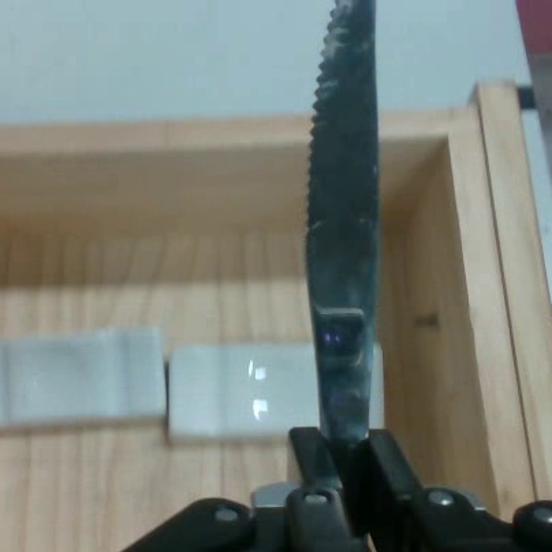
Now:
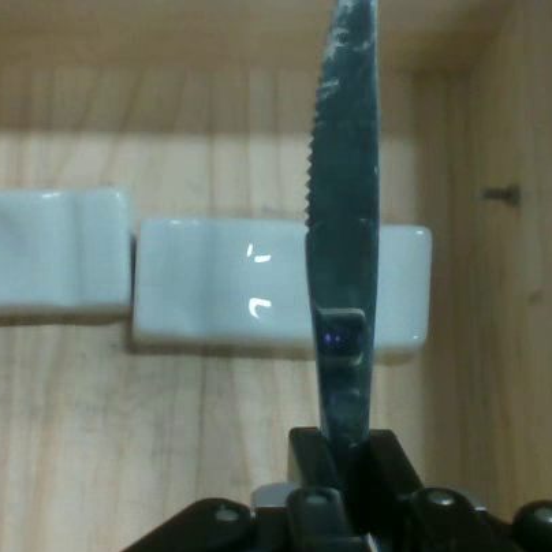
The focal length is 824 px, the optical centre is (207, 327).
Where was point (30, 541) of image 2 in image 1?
out of view
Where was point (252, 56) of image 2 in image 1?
[245, 225]
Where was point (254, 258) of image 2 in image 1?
[255, 372]
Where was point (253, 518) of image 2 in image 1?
on the gripper
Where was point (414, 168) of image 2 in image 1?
hidden
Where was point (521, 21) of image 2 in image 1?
[431, 199]
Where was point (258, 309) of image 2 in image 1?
[260, 410]
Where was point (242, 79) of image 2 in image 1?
[240, 240]
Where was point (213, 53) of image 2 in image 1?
[217, 225]
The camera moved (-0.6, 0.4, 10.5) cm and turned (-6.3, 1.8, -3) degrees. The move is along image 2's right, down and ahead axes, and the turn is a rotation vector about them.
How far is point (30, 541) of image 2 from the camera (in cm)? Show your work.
Match in image 1: out of view, so can't triangulate
Depth: about 28.6 cm
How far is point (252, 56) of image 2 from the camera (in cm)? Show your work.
Match in image 1: (245, 225)
Lens distortion: small
Without the rotation = (245, 225) rotated by (6.3, -1.8, 3) degrees = (227, 133)
Shift in y = 133 - 56 = 77 px
Pixels from centre = 133 - 327 = -194 px
Depth = (focal length * move down - pixels from centre * move ahead) / shift = (824 * 0.4 - (-194) * 10.5) / 77 = (329.6 - (-2037)) / 77 = 2366.6 / 77 = 30.7 cm
